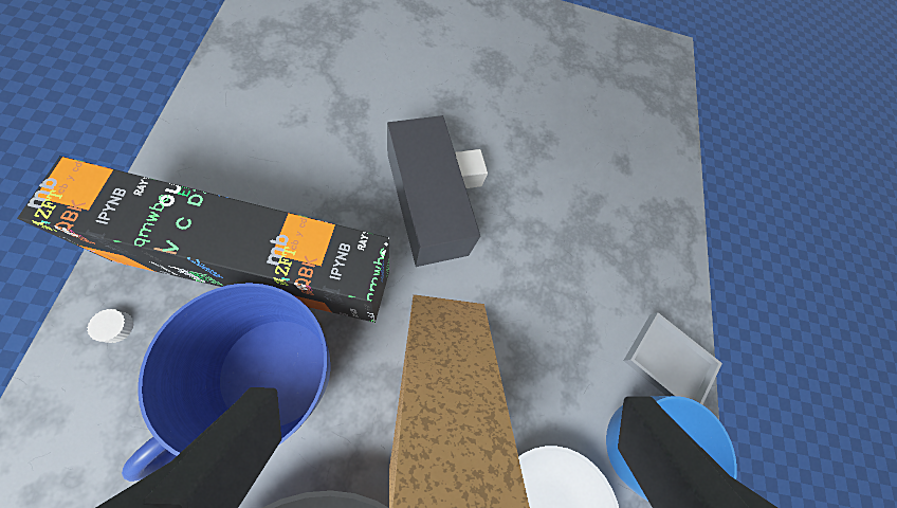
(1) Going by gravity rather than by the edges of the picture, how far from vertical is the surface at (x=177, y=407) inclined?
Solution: 6°
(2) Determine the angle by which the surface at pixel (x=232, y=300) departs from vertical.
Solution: 6°
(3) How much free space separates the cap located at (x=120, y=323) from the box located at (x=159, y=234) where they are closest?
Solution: 4 centimeters
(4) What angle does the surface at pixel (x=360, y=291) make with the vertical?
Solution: 89°
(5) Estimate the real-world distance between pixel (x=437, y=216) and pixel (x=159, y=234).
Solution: 18 centimeters
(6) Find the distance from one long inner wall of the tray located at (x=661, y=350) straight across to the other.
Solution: 5 centimeters
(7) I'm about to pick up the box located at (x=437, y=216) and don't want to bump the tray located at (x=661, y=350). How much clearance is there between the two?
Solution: 17 centimeters
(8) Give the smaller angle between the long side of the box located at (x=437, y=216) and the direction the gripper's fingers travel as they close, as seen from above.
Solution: 74°
